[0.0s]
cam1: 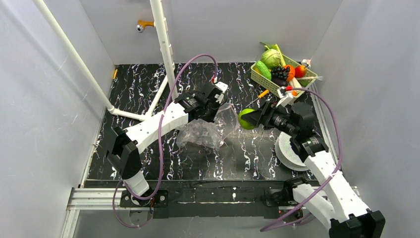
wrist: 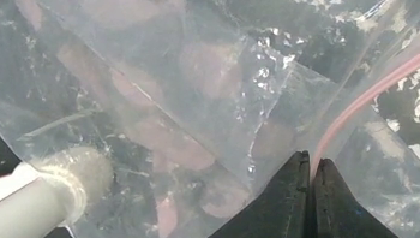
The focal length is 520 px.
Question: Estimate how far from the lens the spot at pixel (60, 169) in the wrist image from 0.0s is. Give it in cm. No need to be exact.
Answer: about 29cm

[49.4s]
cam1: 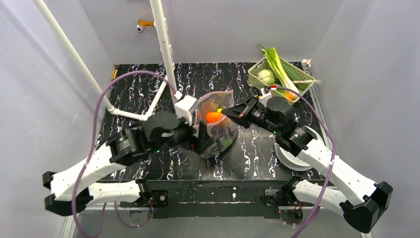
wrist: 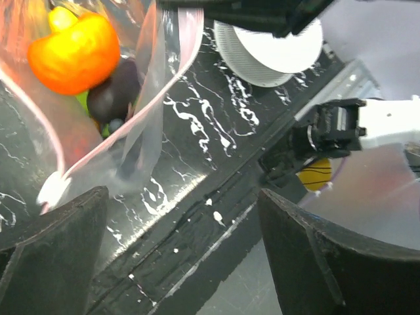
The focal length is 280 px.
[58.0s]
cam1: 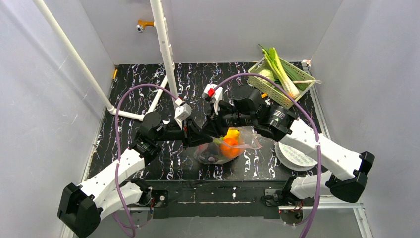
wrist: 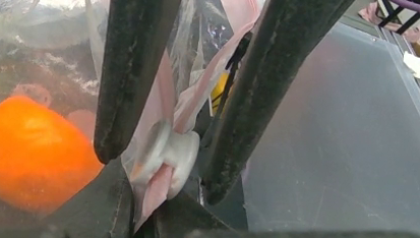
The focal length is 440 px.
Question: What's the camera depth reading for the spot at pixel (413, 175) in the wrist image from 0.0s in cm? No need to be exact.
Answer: about 29cm

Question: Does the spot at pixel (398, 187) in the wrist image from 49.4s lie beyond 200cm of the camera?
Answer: no

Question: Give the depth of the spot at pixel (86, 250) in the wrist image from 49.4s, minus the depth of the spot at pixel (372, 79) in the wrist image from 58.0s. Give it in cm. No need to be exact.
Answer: -72cm

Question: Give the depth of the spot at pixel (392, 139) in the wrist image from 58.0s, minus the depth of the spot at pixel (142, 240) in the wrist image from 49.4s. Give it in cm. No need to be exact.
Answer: 31cm

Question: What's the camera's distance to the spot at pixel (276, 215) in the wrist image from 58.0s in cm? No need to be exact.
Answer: about 52cm

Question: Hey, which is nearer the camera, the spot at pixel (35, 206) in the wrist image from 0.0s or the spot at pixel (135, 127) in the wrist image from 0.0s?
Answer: the spot at pixel (35, 206) in the wrist image from 0.0s

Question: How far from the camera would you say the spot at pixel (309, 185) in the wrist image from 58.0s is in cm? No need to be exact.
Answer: about 58cm

